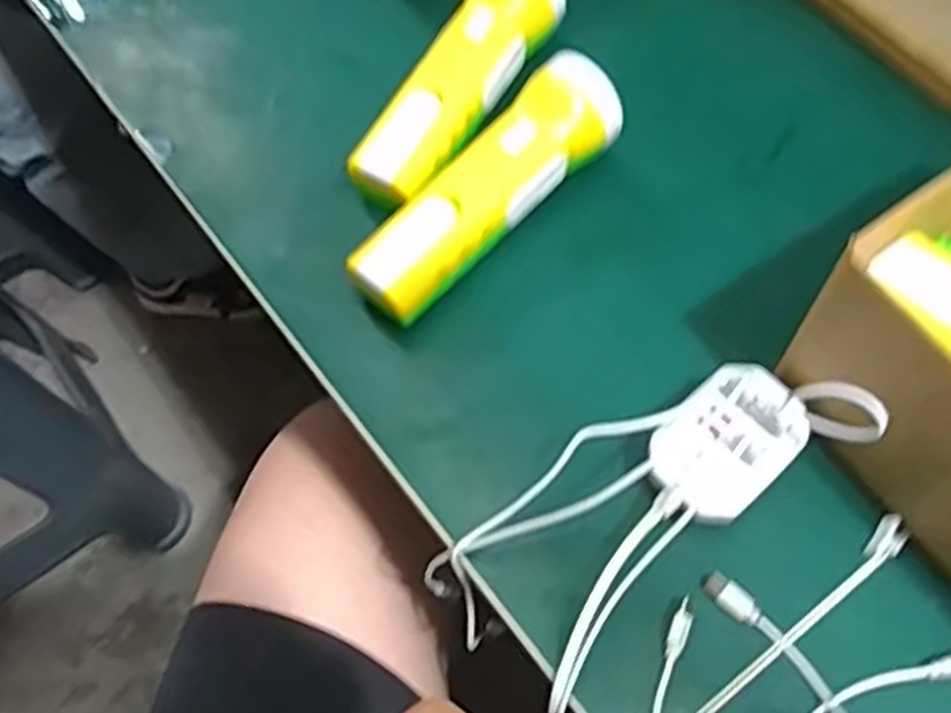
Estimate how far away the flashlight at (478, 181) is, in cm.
44.5
